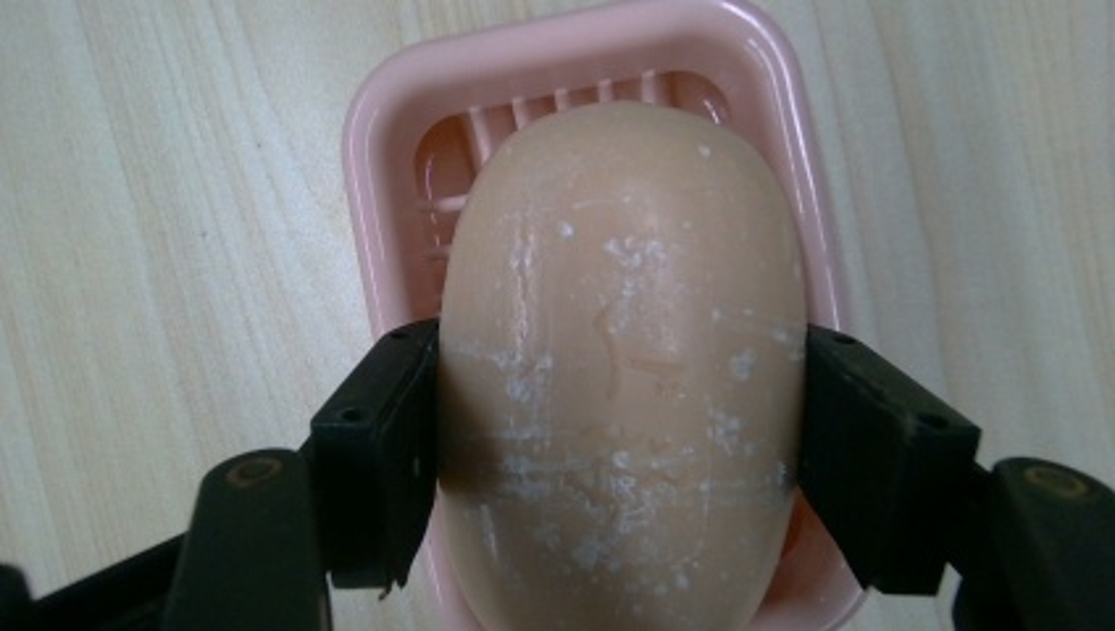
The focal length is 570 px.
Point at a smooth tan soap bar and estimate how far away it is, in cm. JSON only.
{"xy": [621, 372], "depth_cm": 6.9}
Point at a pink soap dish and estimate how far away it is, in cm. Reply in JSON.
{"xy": [695, 56], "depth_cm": 10.4}
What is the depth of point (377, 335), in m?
0.105
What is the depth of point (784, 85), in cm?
10.1
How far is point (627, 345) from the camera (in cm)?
6.9
